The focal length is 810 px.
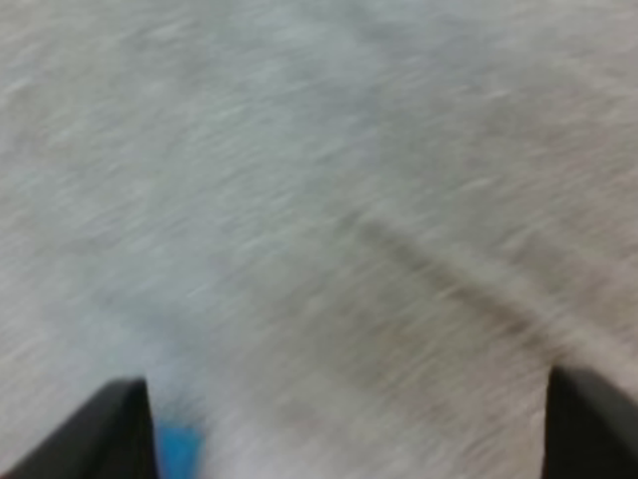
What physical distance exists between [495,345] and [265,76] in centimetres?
12.9

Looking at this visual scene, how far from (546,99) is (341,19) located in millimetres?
79

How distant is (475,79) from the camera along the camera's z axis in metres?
0.296

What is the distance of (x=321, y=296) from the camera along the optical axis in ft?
0.974

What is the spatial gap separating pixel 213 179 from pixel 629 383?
0.541 feet

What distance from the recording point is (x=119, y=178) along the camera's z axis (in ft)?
1.001

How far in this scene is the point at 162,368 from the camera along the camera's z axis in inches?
11.85

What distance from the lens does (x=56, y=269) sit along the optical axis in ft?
1.004

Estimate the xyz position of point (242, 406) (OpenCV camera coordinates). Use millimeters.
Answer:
(-28, 61, 297)

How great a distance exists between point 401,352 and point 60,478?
0.218 metres

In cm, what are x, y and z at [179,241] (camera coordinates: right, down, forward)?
(-5.2, 0.1, 30.2)

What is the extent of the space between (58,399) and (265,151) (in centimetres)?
12.1

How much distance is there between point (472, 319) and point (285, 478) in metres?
0.089

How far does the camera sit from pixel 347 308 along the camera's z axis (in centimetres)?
29.6

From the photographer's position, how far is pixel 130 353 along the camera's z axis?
0.302 metres

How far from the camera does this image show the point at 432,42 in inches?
11.74

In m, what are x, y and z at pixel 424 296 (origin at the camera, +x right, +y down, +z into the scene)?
(0.038, 0.021, 0.294)

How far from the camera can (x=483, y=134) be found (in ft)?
0.969
